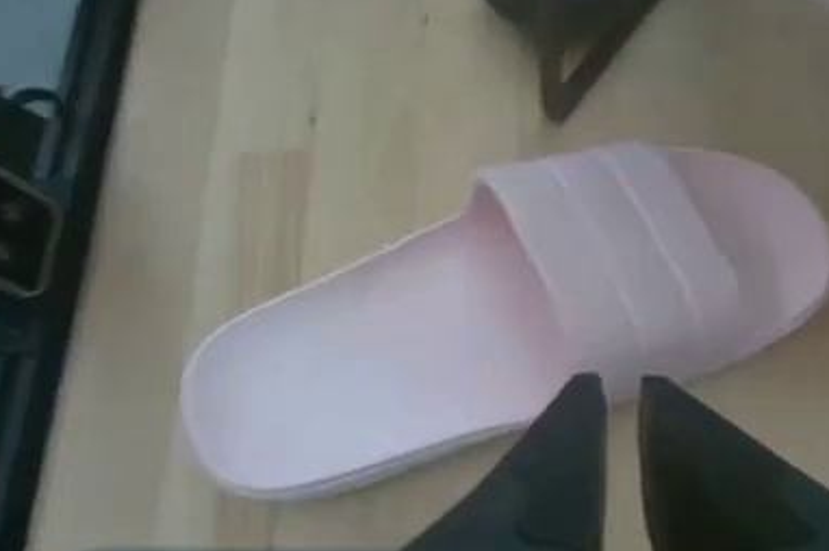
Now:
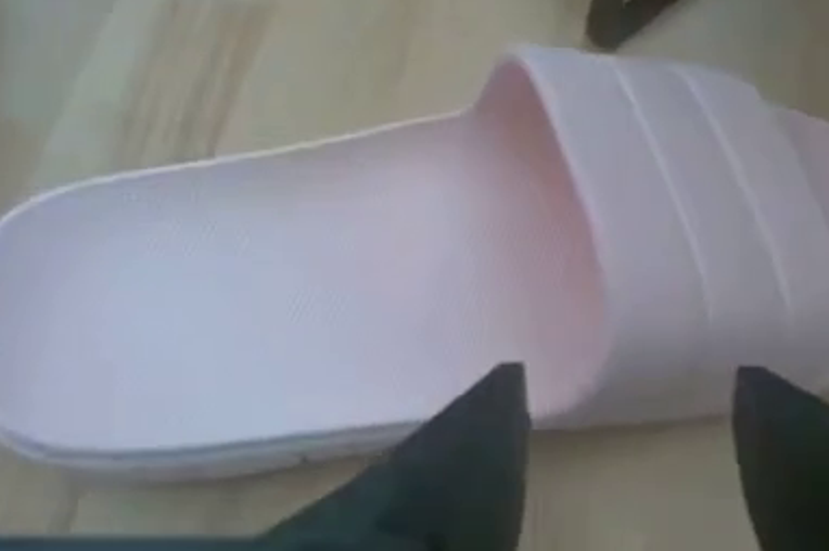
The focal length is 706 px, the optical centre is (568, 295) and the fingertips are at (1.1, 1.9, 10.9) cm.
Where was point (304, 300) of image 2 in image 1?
[389, 369]
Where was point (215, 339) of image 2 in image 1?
[341, 407]
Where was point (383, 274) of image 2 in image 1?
[434, 340]
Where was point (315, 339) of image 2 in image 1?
[401, 393]
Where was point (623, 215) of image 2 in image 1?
[576, 285]
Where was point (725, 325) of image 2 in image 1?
[651, 344]
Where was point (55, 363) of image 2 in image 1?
[252, 439]
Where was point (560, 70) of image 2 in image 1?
[515, 183]
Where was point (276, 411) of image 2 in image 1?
[388, 445]
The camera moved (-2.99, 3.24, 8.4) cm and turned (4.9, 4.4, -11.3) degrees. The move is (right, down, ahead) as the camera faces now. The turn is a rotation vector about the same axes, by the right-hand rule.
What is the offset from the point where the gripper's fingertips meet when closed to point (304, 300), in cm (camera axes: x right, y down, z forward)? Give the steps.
In image 1: (389, 369)
Lens distortion: small
With the camera's turn undone = (389, 369) rotated by (-4.9, -4.4, 11.3) degrees = (310, 389)
Disparity in y = 389 - 300 = 89 px
Pixels from centre = 389 - 295 = 94 px
Depth = (focal length × move down - pixels from centre × move ahead) / disparity = (706 × 3.24 - 94 × 8.4) / 89 = (2287.44 - 789.6) / 89 = 1497.84 / 89 = 16.8 cm
Right of the camera = (x - centre x) × depth / focal length = (304 - 568) × 16.8 / 706 = -6.3 cm
Down from the camera = (y - centre y) × depth / focal length = (300 - 295) × 16.8 / 706 = 0.1 cm
From the fingertips = (right, down, depth) - fingertips = (-6.3, 0.1, 16.8) - (1.1, 1.9, 10.9) = (-7.4, -1.8, 5.9) cm
Would closing now pinch that exact spot? no
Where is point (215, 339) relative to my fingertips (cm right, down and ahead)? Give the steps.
In image 1: (341, 407)
Lens distortion: small
With the camera's turn undone = (341, 407) rotated by (-4.9, -4.4, 11.3) degrees = (251, 419)
Disparity in y = 419 - 339 = 80 px
Pixels from centre = 419 - 295 = 124 px
Depth = (focal length × move down - pixels from centre × move ahead) / disparity = (706 × 3.24 - 124 × 8.4) / 80 = (2287.44 - 1041.6) / 80 = 1245.84 / 80 = 15.6 cm
Right of the camera = (x - centre x) × depth / focal length = (215 - 568) × 15.6 / 706 = -7.8 cm
Down from the camera = (y - centre y) × depth / focal length = (339 - 295) × 15.6 / 706 = 1.0 cm
From the fingertips = (right, down, depth) - fingertips = (-7.8, 1.0, 15.6) - (1.1, 1.9, 10.9) = (-8.9, -0.9, 4.7) cm
Would closing now pinch that exact spot? no
